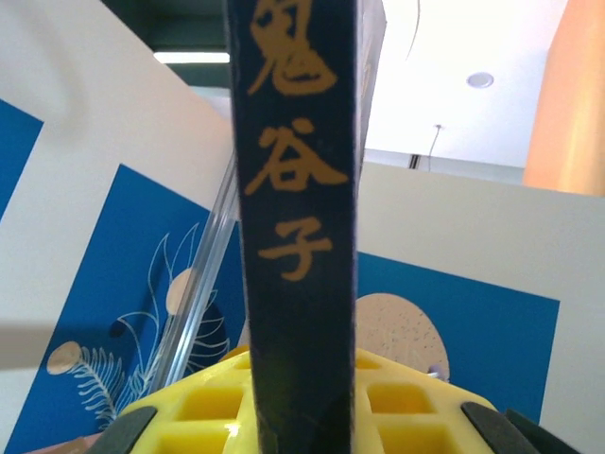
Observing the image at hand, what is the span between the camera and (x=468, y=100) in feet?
7.54

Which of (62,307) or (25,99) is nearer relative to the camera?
(25,99)

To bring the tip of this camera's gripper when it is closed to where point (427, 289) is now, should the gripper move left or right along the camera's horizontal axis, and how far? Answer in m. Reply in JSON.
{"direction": "right", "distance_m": 0.221}

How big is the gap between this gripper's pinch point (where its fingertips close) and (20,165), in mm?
511

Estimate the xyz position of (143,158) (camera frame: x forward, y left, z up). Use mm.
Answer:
(616, 266, 113)

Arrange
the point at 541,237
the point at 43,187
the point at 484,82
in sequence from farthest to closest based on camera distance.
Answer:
the point at 484,82 > the point at 541,237 > the point at 43,187

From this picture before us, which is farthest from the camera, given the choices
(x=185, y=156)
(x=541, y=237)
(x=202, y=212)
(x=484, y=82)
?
(x=484, y=82)

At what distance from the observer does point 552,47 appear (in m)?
1.72

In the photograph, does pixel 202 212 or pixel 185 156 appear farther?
pixel 202 212

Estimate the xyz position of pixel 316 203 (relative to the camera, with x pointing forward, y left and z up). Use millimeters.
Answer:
(42, -1, 3)

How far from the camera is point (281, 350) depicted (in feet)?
0.15

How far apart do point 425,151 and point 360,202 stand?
2512mm

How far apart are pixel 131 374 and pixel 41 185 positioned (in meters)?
0.40

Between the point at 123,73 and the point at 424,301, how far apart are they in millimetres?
615

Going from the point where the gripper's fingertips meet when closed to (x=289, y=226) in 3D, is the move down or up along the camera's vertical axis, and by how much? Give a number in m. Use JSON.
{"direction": "up", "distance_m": 0.035}

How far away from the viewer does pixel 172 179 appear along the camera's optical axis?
0.69 metres

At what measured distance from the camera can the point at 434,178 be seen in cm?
70.9

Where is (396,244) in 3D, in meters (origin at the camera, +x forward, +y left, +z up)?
(0.703, -0.177, -0.034)

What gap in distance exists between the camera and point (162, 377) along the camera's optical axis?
74.8cm

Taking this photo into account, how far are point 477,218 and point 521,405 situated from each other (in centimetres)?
30.6

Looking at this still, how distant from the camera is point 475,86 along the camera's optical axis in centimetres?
215.9

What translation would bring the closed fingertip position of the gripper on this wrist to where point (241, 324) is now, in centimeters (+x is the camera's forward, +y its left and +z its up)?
(66.9, 12.8, -16.7)

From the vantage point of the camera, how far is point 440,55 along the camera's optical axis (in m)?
2.04

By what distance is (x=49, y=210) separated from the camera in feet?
1.62

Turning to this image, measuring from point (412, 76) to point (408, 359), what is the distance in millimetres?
2051

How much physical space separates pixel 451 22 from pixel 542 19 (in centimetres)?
38.7

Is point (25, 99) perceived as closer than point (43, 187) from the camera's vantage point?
Yes
